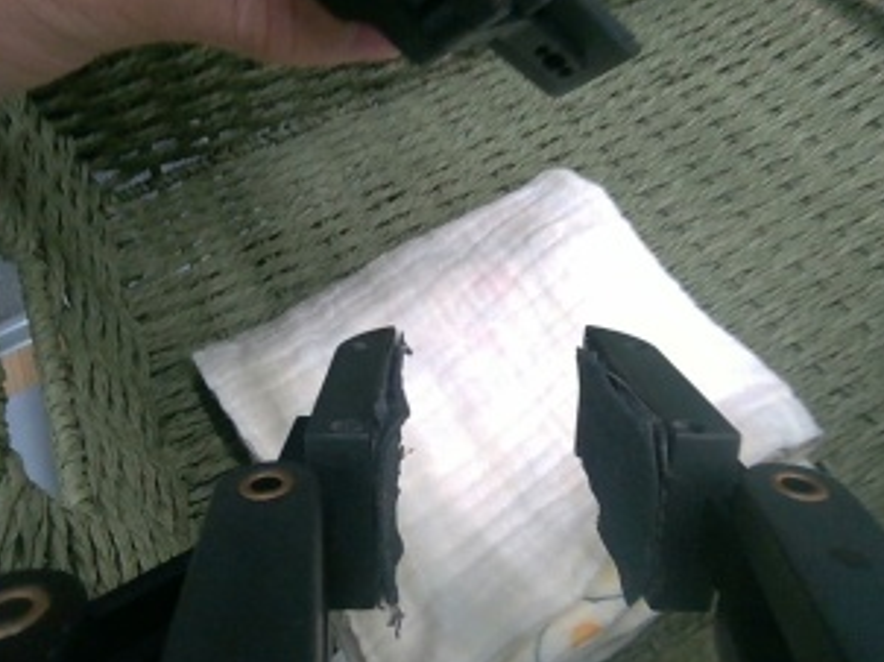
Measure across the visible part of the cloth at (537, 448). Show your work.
Actual size ≈ 13.8 cm
Endpoints: (418, 239), (639, 628)
Apparent size = √((639 − 418)² + (628 − 239)²) = 447 px
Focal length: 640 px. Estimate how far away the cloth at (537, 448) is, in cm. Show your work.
Depth = focal length × actual size / apparent size = 640 × 13.8 / 447 = 19.8 cm
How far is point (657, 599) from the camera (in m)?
0.079
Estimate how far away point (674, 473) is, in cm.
7.4
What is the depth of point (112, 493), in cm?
15.3
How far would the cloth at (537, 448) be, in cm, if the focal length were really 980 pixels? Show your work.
Depth = focal length × actual size / apparent size = 980 × 13.8 / 447 = 30.3 cm
